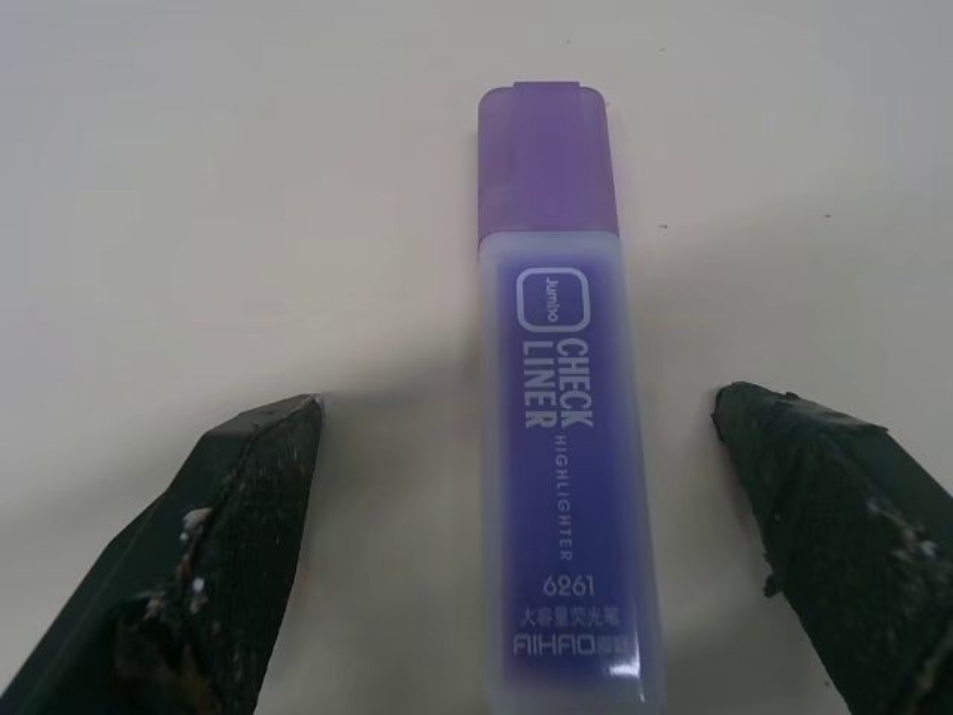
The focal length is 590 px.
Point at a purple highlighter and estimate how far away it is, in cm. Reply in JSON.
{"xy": [574, 636], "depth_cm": 8.1}
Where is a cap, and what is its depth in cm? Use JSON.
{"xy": [544, 130], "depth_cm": 11.4}
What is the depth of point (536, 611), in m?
0.08
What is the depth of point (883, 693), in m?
0.06
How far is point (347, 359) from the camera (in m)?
0.12
